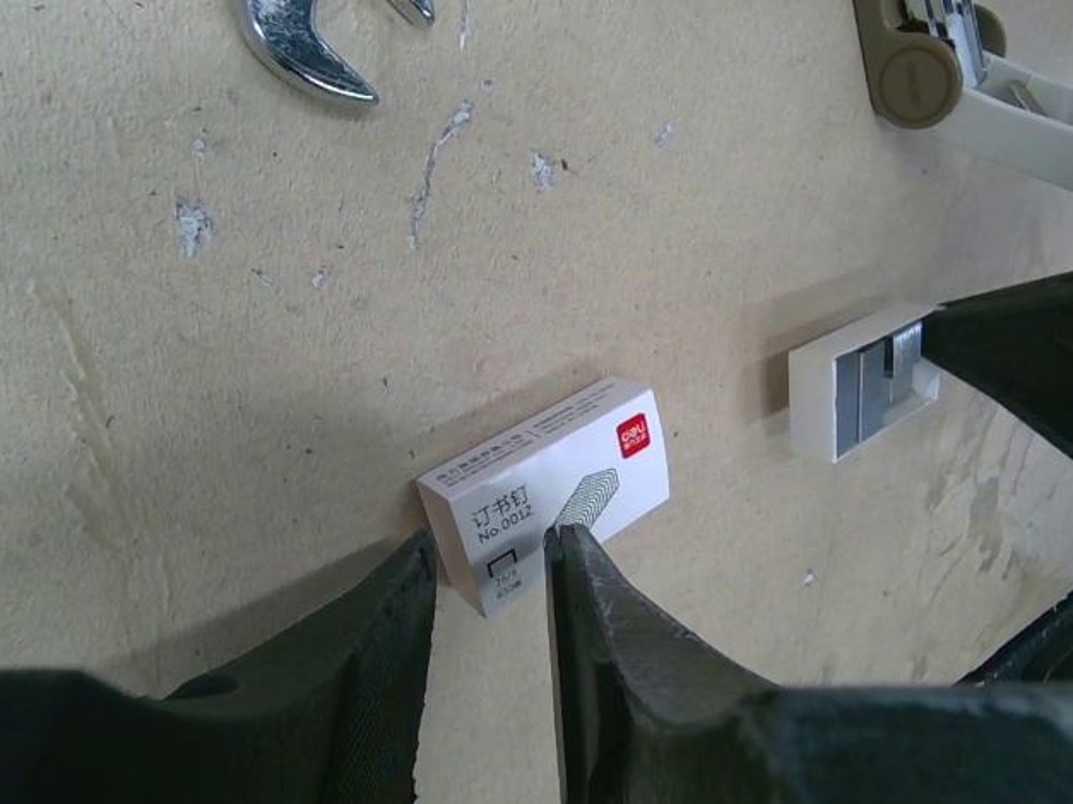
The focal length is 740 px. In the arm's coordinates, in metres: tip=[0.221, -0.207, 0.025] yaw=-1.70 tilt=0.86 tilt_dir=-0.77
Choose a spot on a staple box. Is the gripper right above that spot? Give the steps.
Staple box: at (574, 469)
Going straight down, the gripper lands at: (501, 541)
Error right in the picture ~ 0.018 m
Error up in the picture ~ 0.012 m
Picture right, in the arm's axes = (cos(yaw), sin(yaw)) = (cos(-1.70), sin(-1.70)) = (-0.129, -0.992)
Picture up, in the arm's axes = (-sin(yaw), cos(yaw)) = (0.992, -0.129)
Move = error right * picture right + error up * picture up = 0.018 * (-0.129, -0.992) + 0.012 * (0.992, -0.129) = (0.010, -0.019) m
New position = tip + move = (0.221, -0.207) + (0.010, -0.019) = (0.231, -0.226) m
Distance to move = sqrt(0.010**2 + (-0.019)**2) = 0.021 m
Lined up (within 0.02 m)? 0.021 >= 0.02, so no
